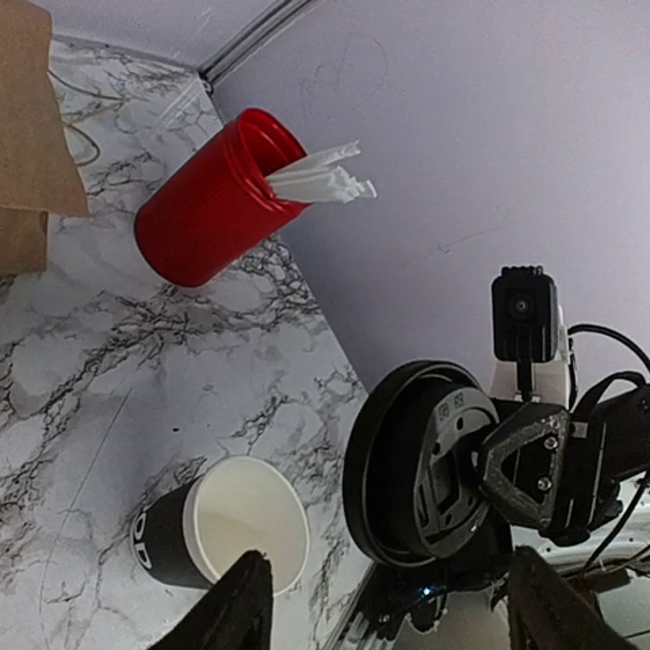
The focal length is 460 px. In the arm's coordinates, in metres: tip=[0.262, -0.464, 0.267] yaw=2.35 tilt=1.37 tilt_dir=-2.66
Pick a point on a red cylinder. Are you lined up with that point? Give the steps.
Red cylinder: at (218, 206)
Going straight down, the gripper lands at: (44, 590)
Error right in the image ≈ -0.022 m, ignoring height (the point only appears right of the landing spot because of the viewpoint)
Error up in the image ≈ 0.293 m
Image right, in the arm's axes = (cos(yaw), sin(yaw)) = (cos(2.35), sin(2.35)) = (-0.703, 0.711)
Image up, in the arm's axes = (-sin(yaw), cos(yaw)) = (-0.711, -0.703)
Move = error right × image right + error up × image up = -0.022 × (-0.703, 0.711) + 0.293 × (-0.711, -0.703) = (-0.193, -0.222) m
Goal = tip + move = (0.262, -0.464) + (-0.193, -0.222) = (0.069, -0.686) m
Distance to move = √((-0.193)² + (-0.222)²) = 0.294 m
Lined up (within 0.02 m)? 0.294 ≥ 0.02, so no
